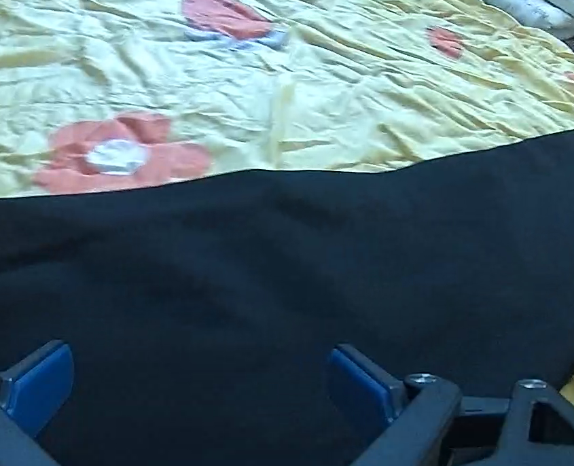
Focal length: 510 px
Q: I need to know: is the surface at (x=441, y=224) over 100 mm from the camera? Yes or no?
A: Yes
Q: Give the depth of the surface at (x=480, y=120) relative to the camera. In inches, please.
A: 15.3 in
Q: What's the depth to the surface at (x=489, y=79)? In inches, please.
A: 18.2 in
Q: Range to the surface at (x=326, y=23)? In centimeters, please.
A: 50.3 cm
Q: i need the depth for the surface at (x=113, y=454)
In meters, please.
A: 0.144 m
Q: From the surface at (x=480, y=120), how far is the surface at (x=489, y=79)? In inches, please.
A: 4.2 in
